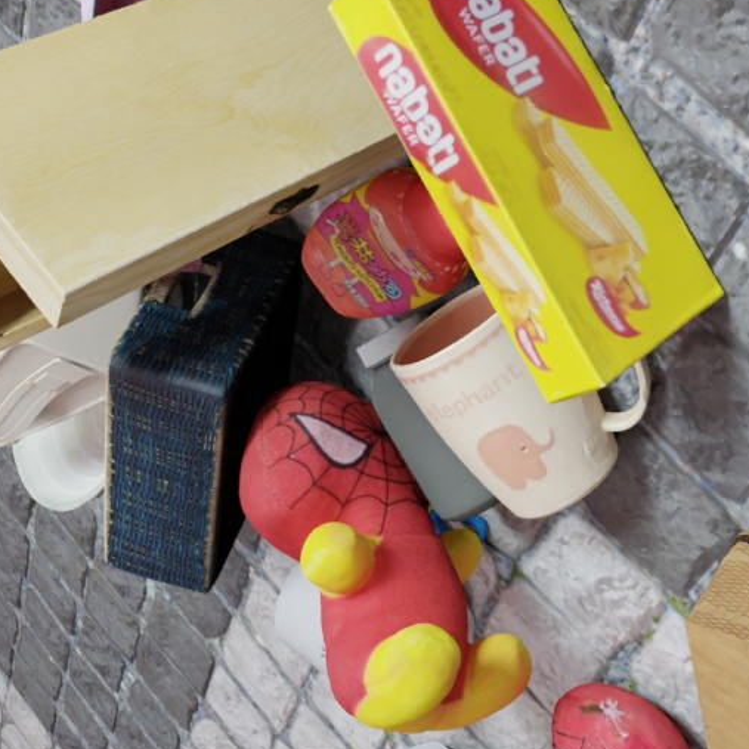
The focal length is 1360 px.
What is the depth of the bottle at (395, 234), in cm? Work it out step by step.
Edge pixels: (315, 288), (443, 217)
Physical span ≈ 7.6 cm
Span in the image = √((443 - 315)² + (288 - 217)²) = 146 px
Distance = focal length × physical span / span in the image = 1360 × 7.6 / 146 = 70.8 cm
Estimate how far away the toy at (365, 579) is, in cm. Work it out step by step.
Edge pixels: (290, 385), (460, 727)
Physical span ≈ 21.3 cm
Span in the image = √((460 - 290)² + (727 - 385)²) = 382 px
Distance = focal length × physical span / span in the image = 1360 × 21.3 / 382 = 75.8 cm
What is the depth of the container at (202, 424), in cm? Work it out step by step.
Edge pixels: (259, 229), (147, 578)
Physical span ≈ 22.3 cm
Span in the image = √((259 - 147)² + (578 - 229)²) = 367 px
Distance = focal length × physical span / span in the image = 1360 × 22.3 / 367 = 82.6 cm
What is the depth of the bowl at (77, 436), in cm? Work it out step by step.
Edge pixels: (104, 305), (66, 512)
Physical span ≈ 14.4 cm
Span in the image = √((104 - 66)² + (512 - 305)²) = 210 px
Distance = focal length × physical span / span in the image = 1360 × 14.4 / 210 = 93.3 cm
